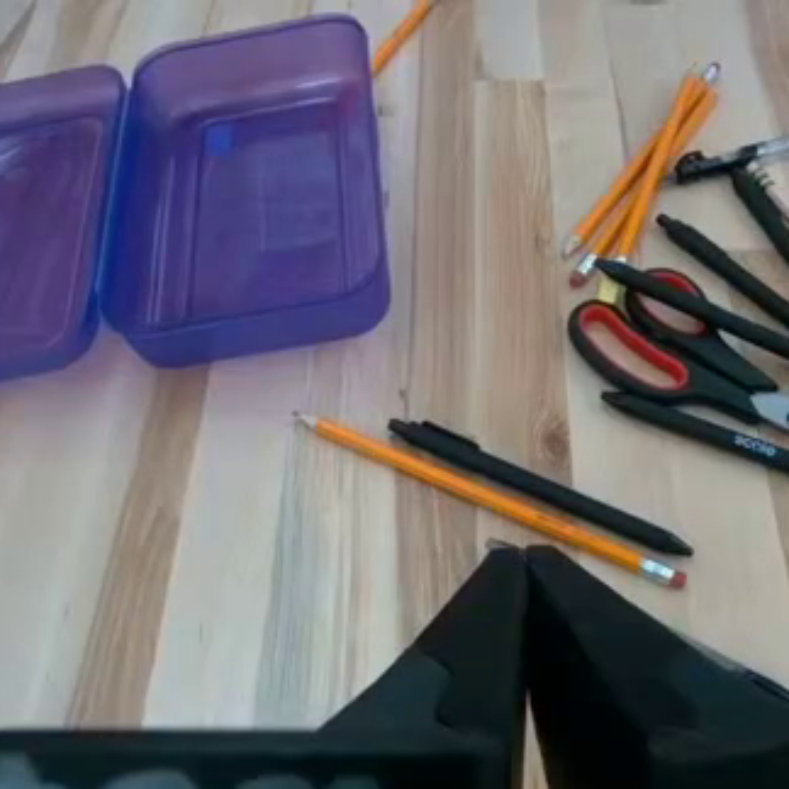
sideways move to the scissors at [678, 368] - 4 inches right
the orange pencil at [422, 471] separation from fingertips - 10 inches
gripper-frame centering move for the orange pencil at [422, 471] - 1 inch left; 3 inches down
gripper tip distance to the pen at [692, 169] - 16 inches
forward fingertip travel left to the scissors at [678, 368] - 11 inches
